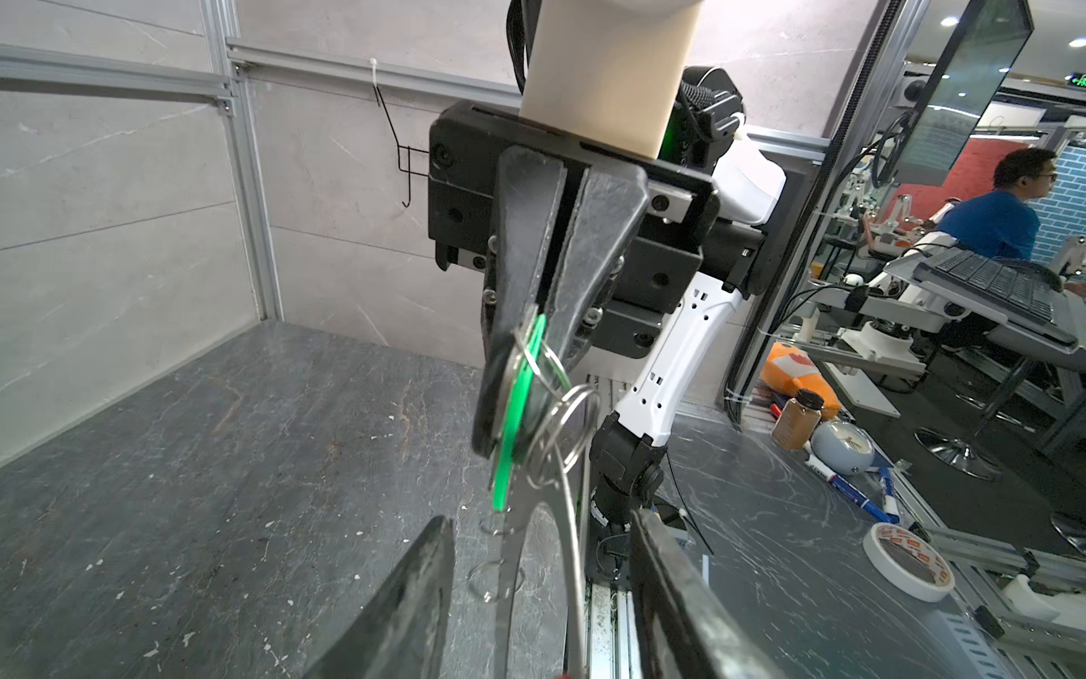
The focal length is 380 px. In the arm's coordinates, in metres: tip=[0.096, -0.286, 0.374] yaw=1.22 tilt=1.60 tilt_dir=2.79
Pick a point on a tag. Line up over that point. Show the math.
Tag: pixel (512, 424)
Going straight down, the gripper lands at: (539, 541)
Gap right in the picture ≈ -0.009 m
Gap up in the picture ≈ 0.000 m
Picture right, in the arm's axes = (cos(yaw), sin(yaw)) = (cos(1.22), sin(1.22)) = (0.344, 0.939)
Picture up, in the arm's axes = (-sin(yaw), cos(yaw)) = (-0.939, 0.344)
Move = gap right × picture right + gap up × picture up = -0.009 × (0.344, 0.939) + 0.000 × (-0.939, 0.344) = (-0.003, -0.008) m
Goal = tip + move = (0.096, -0.286) + (-0.003, -0.008) = (0.093, -0.294) m
Length of the move = √((-0.003)² + (-0.008)²) = 0.009 m
Already lined up (within 0.02 m)? 0.009 < 0.02, so yes
